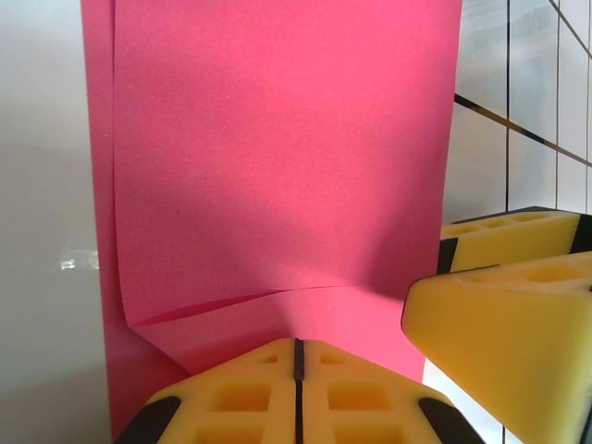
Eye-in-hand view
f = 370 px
Query: Measure the straight-line distance from the surface at (x=283, y=82) to the surface at (x=554, y=44). In centimeters, please. Return JSON.
Result: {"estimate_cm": 26.8}
Query: Is the surface at (x=286, y=59) nearer the camera than the surface at (x=43, y=392), or is it the reverse? Return JSON.
Result: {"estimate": "surface at (x=43, y=392)"}
Query: What's the depth of the surface at (x=570, y=222) in this frame (centimeters)? Return JSON.
Result: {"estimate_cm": 11.6}
Query: Which is farther away in this picture, the surface at (x=283, y=82) or the surface at (x=554, y=44)? Return JSON.
Result: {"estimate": "surface at (x=554, y=44)"}
